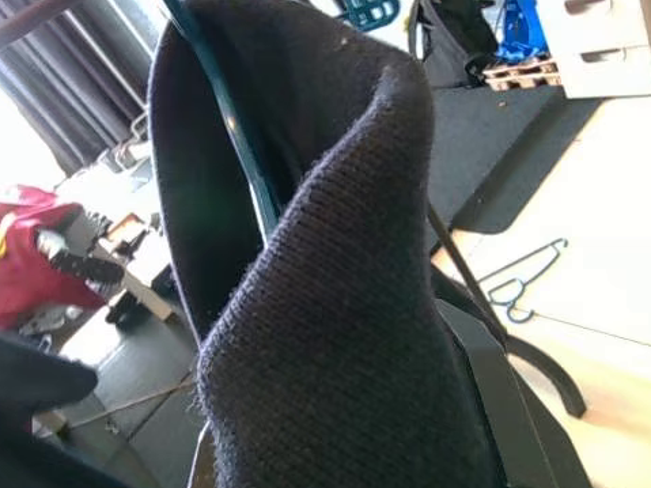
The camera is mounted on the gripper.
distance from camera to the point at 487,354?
2.9 inches.
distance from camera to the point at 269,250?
2.5 inches.
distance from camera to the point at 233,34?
4.5 inches.
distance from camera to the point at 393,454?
2.3 inches.
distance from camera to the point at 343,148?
2.5 inches.
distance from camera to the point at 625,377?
38.5 inches.
